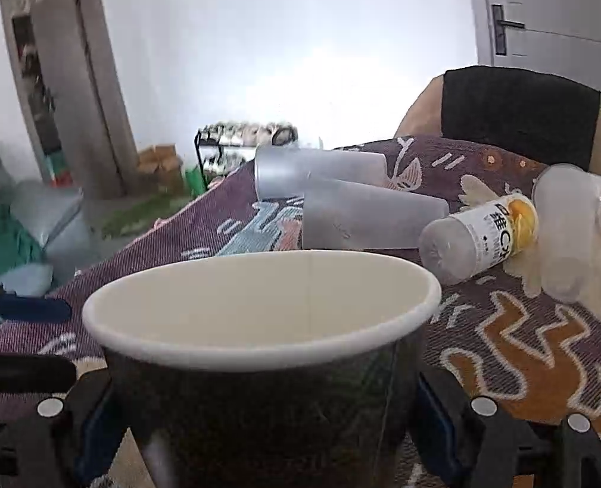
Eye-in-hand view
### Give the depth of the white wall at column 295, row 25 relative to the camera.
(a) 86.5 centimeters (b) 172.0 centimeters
(b)

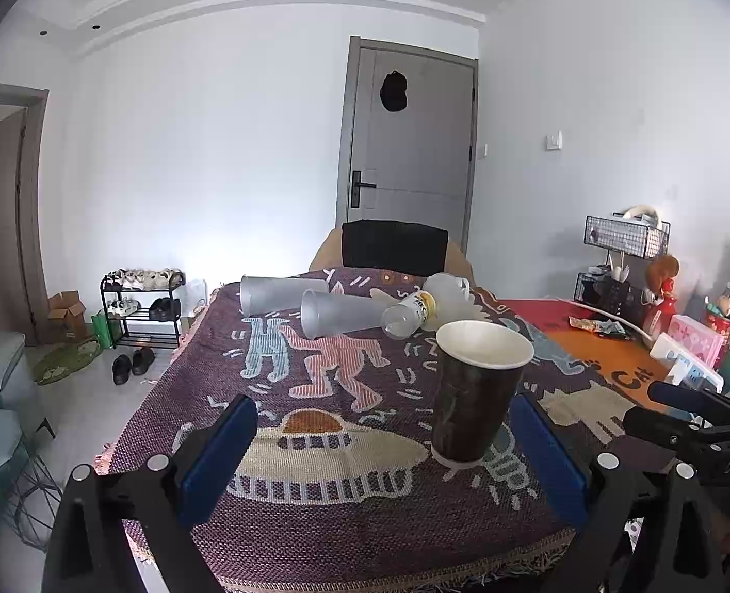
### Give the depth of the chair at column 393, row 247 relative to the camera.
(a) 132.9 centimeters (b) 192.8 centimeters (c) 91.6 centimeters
(c)

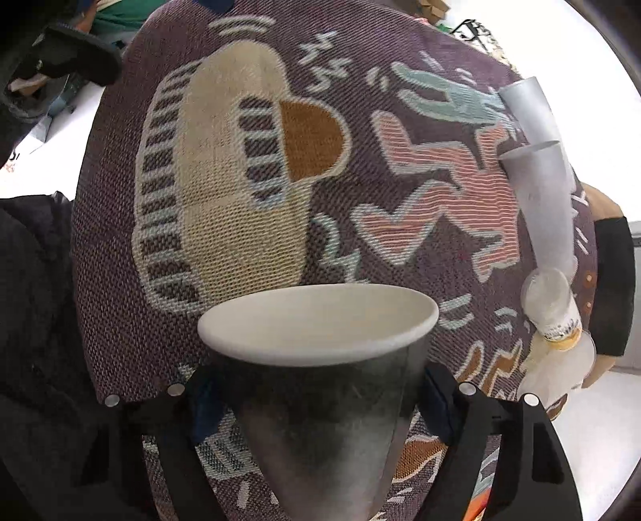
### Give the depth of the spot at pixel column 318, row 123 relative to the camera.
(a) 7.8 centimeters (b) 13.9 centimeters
(b)

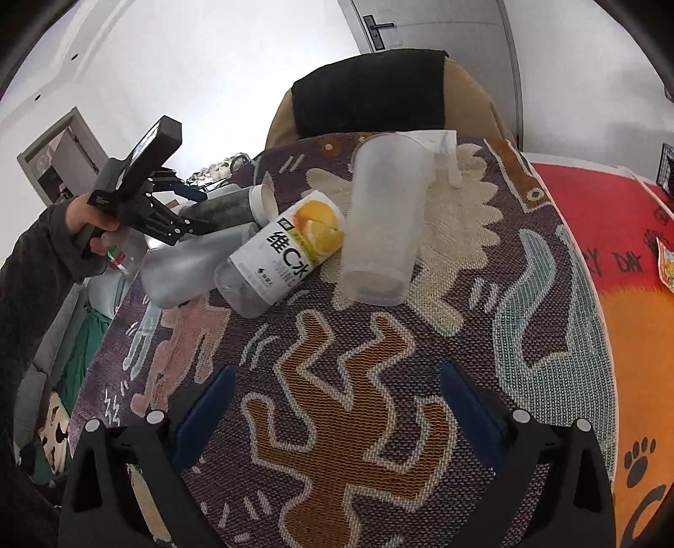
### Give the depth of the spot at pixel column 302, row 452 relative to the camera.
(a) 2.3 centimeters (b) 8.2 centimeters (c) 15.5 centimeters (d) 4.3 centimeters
(c)

